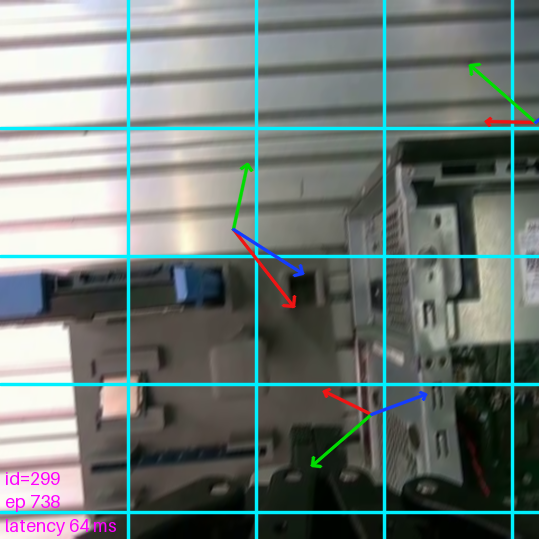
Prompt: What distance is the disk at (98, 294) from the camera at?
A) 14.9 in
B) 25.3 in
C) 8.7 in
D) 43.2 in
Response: C)

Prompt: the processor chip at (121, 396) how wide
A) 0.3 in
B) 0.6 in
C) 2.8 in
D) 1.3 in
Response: D)

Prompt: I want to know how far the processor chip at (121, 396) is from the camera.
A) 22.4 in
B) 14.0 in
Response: B)

